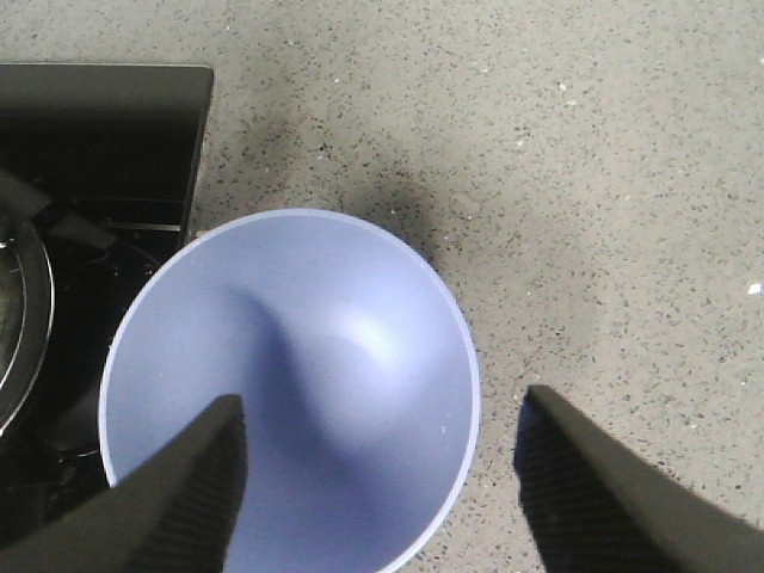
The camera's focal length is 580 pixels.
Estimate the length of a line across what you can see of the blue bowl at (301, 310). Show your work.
Physical size ≈ 14.8 cm
Edge pixels: (102, 390), (479, 390)
Size in the image = 479 − 102 = 377 px
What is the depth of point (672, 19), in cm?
33.2
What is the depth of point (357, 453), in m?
0.278
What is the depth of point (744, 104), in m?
0.313
